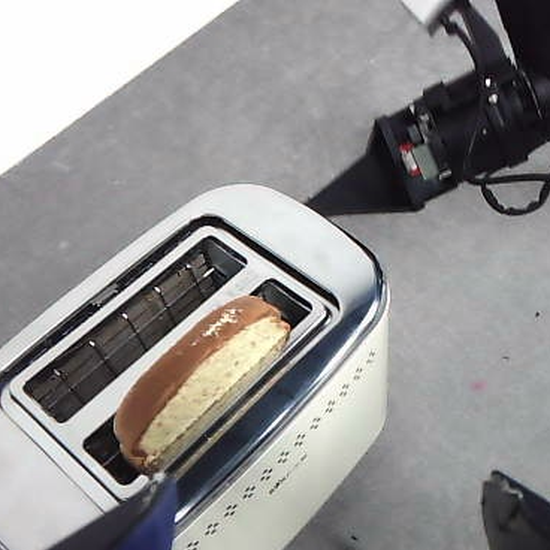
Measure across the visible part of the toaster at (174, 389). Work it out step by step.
True span ≈ 21.5 cm
Edges: (74, 289), (307, 521)
Span in the image = √((307 − 74)² + (521 − 289)²) = 329 px
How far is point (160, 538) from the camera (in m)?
0.118
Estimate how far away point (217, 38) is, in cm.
81.1
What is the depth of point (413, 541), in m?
0.495
